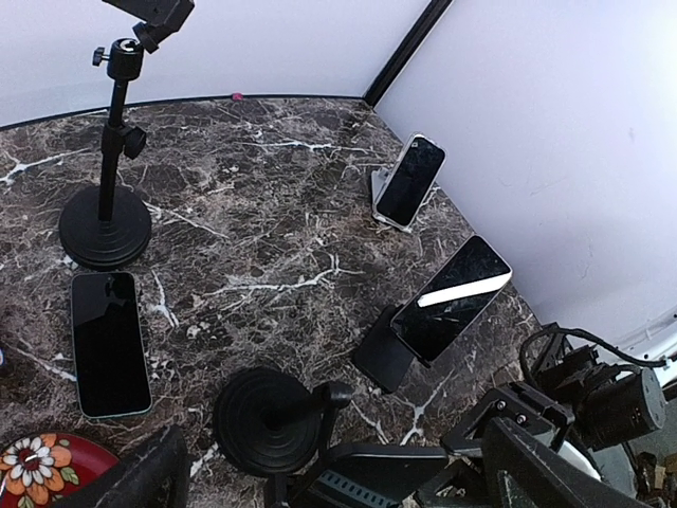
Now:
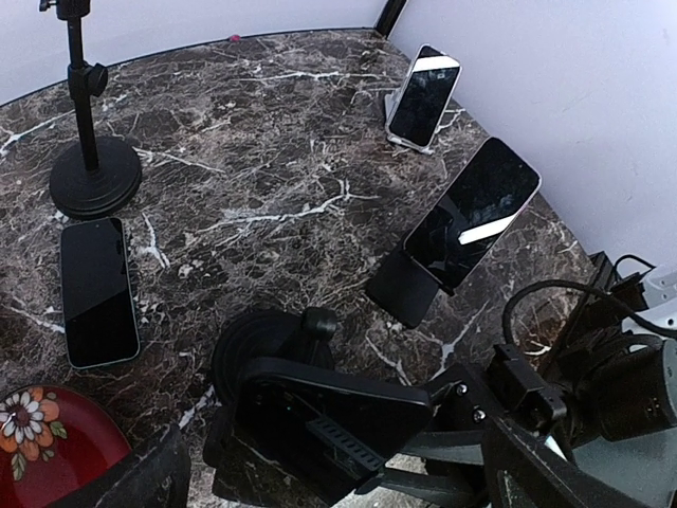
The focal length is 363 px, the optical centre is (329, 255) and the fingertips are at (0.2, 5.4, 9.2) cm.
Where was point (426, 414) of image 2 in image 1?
[442, 465]
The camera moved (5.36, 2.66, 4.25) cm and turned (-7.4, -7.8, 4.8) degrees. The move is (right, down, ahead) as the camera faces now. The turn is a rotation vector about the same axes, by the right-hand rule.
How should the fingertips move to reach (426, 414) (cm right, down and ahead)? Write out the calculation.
Match in image 1: (442, 465)
Lens distortion: too large to triangulate
Depth by eye ≈ 11.8 cm
Right of the camera ≈ 3.5 cm
Down from the camera ≈ 5.7 cm
From the fingertips = (right, down, depth) - fingertips = (3.5, 5.7, 11.8) - (0.2, 5.4, 9.2) = (3.3, 0.3, 2.6) cm
Between the fingers? no
